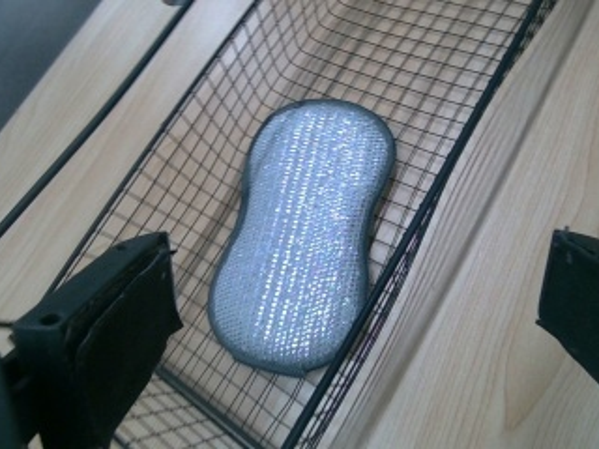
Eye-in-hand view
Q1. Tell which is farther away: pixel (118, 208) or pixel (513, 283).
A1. pixel (118, 208)

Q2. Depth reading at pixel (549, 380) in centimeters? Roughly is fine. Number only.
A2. 20

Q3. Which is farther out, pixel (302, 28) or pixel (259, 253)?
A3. pixel (302, 28)

